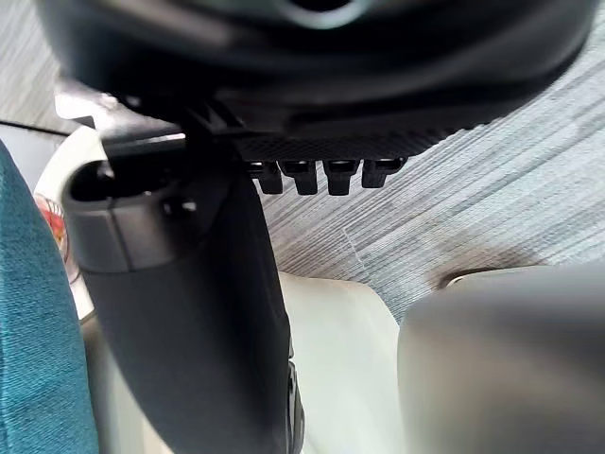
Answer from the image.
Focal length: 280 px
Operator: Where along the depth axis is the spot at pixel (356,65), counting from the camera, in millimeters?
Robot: 43 millimeters.
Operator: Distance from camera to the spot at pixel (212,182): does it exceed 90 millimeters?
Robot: Nope.
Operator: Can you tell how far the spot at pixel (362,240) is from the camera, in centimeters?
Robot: 68.3 centimeters.
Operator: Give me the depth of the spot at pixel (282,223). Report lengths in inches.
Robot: 29.9 inches.
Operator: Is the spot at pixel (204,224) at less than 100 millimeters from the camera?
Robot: Yep.
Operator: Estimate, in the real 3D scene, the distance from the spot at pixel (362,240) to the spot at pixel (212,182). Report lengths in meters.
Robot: 0.646 meters.
